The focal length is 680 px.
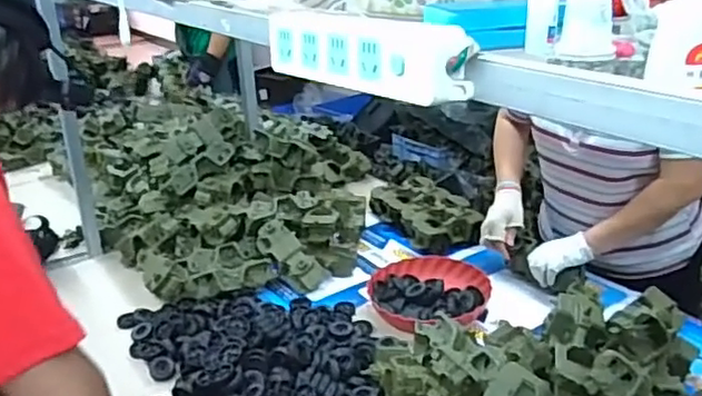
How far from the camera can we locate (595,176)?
4.402 ft

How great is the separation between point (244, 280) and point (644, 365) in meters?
0.84

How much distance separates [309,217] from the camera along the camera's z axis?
154.4cm

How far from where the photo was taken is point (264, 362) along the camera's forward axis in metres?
1.16

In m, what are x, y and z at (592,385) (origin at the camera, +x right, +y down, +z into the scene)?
(0.335, 0.260, 0.935)

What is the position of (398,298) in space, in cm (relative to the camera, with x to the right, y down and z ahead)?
(9.5, 19.9, 134.2)

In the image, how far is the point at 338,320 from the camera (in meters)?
1.31

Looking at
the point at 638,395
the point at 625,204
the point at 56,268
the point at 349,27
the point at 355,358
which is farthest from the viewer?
the point at 56,268

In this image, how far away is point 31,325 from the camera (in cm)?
63.3

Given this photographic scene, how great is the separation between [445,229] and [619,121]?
4.127 ft

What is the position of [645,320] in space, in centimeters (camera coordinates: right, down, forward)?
(40.9, 17.1, 93.2)

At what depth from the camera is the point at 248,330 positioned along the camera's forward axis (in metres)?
1.25

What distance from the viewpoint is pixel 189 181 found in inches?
65.10

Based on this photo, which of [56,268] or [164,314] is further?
[56,268]

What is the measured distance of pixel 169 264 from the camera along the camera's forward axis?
1.50m

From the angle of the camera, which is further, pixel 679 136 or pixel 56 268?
pixel 56 268

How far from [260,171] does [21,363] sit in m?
1.08

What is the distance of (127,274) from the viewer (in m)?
1.60

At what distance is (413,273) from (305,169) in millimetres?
376

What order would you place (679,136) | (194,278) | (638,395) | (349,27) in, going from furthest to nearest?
1. (194,278)
2. (638,395)
3. (349,27)
4. (679,136)

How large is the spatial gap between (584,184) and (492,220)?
21.1 centimetres

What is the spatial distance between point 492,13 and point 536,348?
2.060 ft

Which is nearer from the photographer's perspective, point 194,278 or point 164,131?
point 194,278
